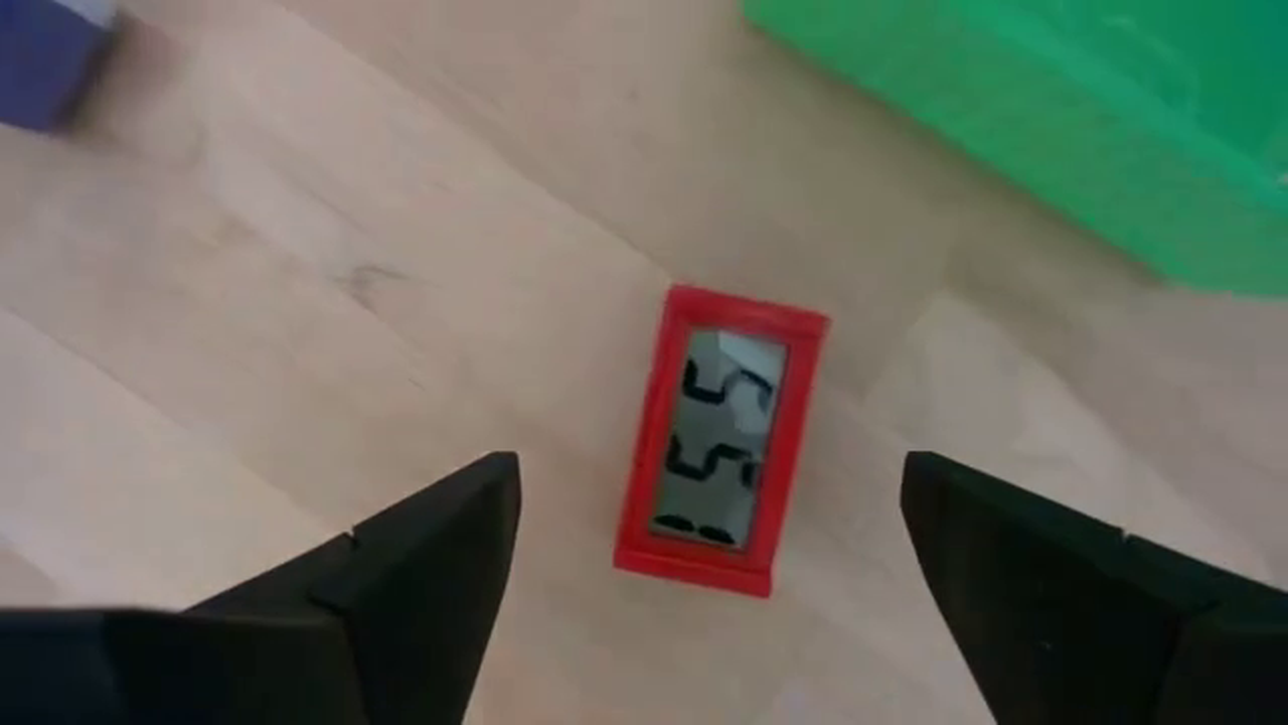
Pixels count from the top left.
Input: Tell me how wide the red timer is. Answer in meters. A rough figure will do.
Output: 0.03 metres
